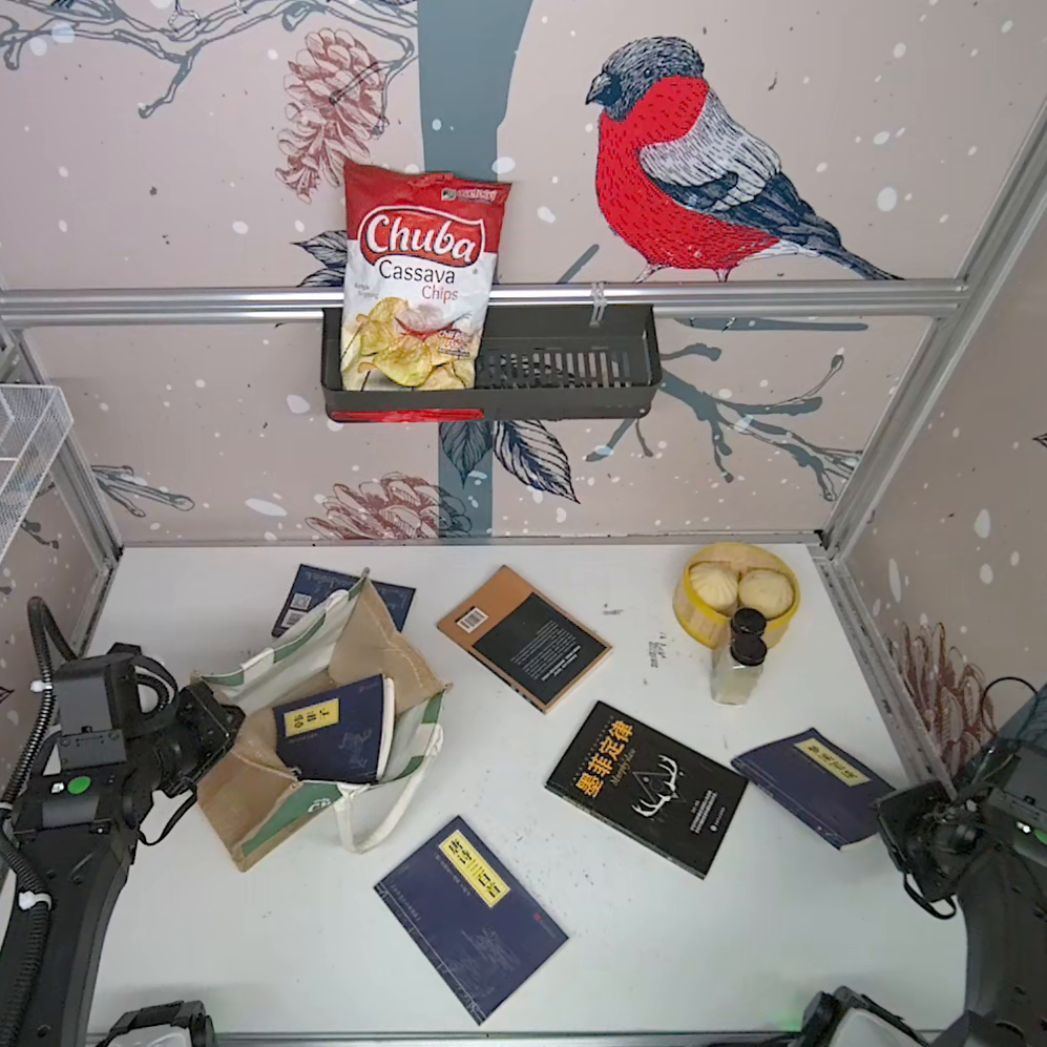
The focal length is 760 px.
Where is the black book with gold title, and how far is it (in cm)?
(682, 804), 92.5 cm
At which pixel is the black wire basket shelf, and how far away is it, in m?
(568, 361), 0.958 m
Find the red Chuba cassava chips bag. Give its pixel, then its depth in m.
(420, 245), 0.839 m
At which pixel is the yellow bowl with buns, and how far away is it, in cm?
(714, 582), 109.5 cm
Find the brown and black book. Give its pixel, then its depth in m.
(506, 622), 1.115 m
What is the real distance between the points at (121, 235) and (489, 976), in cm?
94.3
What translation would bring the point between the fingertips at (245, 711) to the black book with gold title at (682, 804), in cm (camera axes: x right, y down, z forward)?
50.0, 13.0, 11.9
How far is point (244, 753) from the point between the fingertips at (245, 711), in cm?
6.0
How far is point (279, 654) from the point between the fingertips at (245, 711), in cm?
7.0
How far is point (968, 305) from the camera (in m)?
0.938
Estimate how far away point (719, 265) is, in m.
0.948
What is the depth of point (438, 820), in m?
0.933
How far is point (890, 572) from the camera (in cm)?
113.7
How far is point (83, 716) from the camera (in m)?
0.595
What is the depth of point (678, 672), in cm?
107.8
